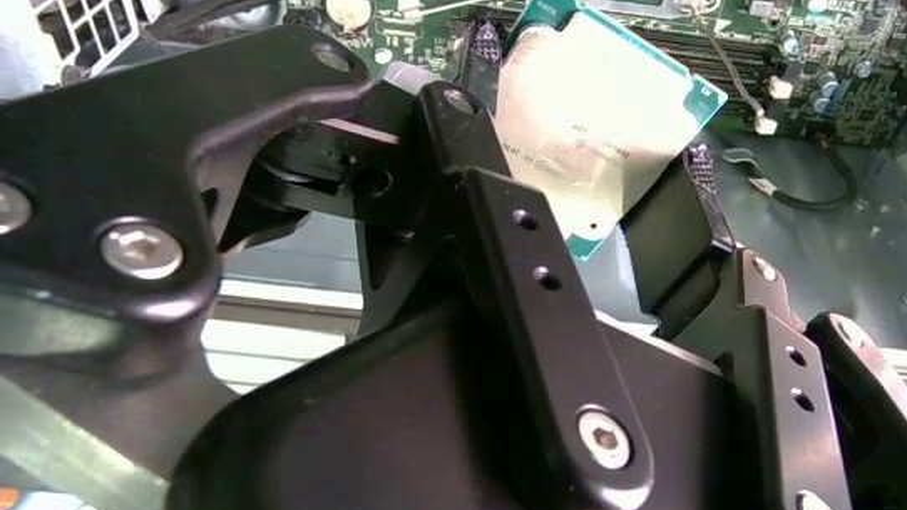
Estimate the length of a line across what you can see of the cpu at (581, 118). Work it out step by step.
Actual size ≈ 4.4 cm
Endpoints: (505, 56), (655, 179)
Apparent size = sqrt((655 - 505)^2 + (179 - 56)^2) = 194 px
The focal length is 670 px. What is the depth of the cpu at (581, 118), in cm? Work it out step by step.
Distance from the camera = focal length * actual size / apparent size = 670 * 4.4 / 194 = 15.2 cm
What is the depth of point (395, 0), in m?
0.30
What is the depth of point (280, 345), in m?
0.24
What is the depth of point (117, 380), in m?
0.07
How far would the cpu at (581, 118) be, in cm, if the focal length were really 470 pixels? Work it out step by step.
Distance from the camera = focal length * actual size / apparent size = 470 * 4.4 / 194 = 10.7 cm
